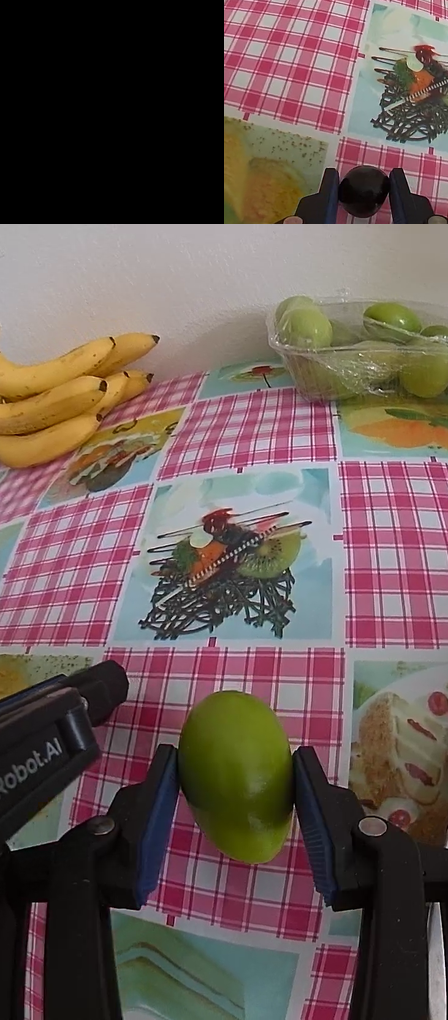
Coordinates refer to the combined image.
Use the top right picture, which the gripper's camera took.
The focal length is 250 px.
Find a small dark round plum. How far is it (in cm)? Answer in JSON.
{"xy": [363, 197], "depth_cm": 11.3}
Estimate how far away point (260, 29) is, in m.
0.171
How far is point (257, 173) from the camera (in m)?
0.136
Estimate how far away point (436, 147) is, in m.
0.164
